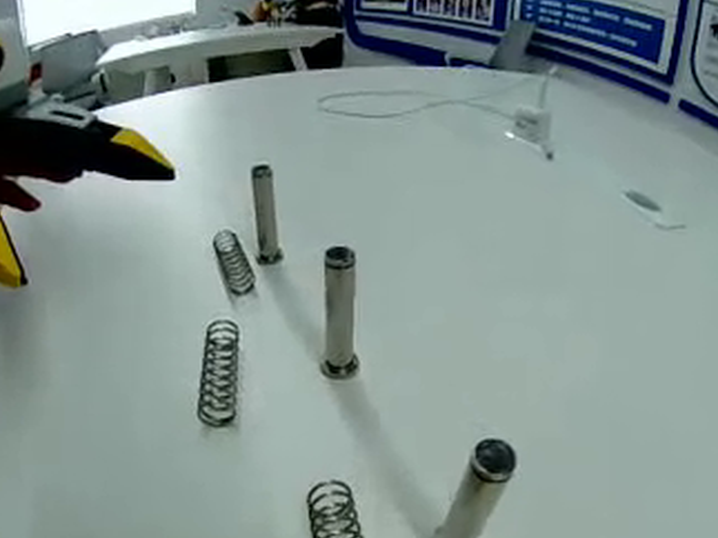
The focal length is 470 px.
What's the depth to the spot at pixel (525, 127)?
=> 51.9cm.
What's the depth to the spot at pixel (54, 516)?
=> 13.3cm.
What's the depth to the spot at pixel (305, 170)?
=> 40.7cm.
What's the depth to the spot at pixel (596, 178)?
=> 45.2cm.
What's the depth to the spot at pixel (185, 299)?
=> 24.7cm.
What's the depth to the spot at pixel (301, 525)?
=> 14.1cm.
